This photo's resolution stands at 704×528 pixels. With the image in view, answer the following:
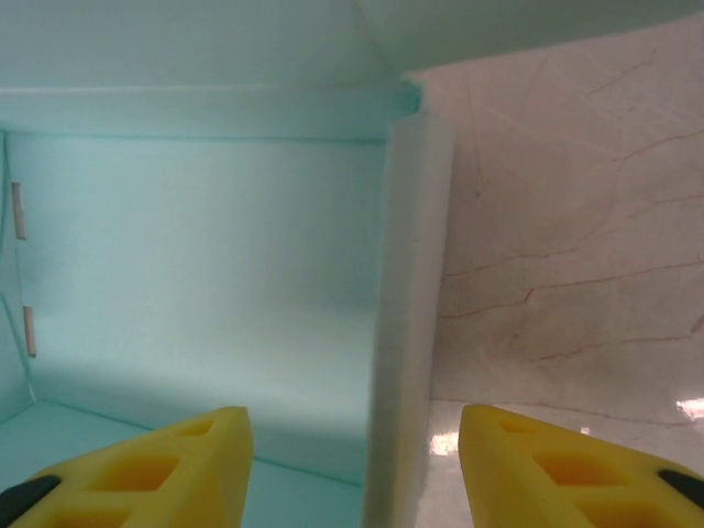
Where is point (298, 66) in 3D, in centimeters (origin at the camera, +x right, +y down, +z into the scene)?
(-1.2, -4.9, 10.7)

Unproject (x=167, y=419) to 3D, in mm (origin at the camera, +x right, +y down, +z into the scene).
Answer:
(-61, 52, 146)

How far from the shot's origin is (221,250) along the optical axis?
12.8cm

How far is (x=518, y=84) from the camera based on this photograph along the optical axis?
0.319 ft

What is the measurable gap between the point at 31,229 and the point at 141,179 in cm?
5.4

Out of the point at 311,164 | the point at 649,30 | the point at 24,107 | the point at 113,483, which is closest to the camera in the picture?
the point at 113,483

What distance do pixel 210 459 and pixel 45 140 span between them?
132 millimetres

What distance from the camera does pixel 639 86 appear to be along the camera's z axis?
0.09 m

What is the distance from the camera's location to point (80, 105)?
0.13m

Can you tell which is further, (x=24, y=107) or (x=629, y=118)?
(x=24, y=107)

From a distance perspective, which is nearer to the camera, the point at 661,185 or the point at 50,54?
the point at 661,185

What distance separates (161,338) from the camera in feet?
0.46

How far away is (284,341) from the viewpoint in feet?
0.41

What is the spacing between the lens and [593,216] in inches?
3.82

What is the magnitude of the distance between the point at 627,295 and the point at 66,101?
0.16m

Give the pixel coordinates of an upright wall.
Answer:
(409, 286)

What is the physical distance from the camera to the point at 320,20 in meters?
0.10

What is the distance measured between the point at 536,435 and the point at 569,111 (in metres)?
0.07
